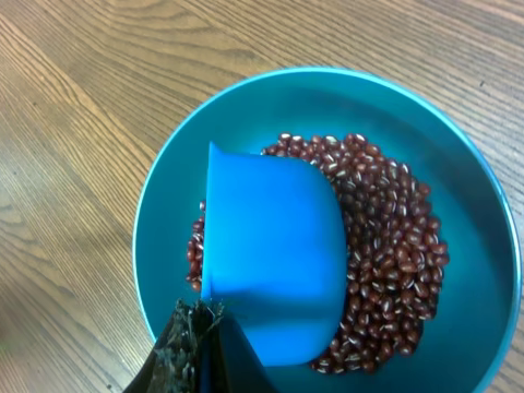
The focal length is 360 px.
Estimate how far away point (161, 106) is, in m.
0.32
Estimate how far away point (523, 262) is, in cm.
19.6
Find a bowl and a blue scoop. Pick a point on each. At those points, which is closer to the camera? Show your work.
Bowl: at (306, 102), depth ~ 18.1 cm
Blue scoop: at (274, 254), depth ~ 10.7 cm
Depths: 10.7 < 18.1
Answer: blue scoop
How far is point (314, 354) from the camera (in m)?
0.12
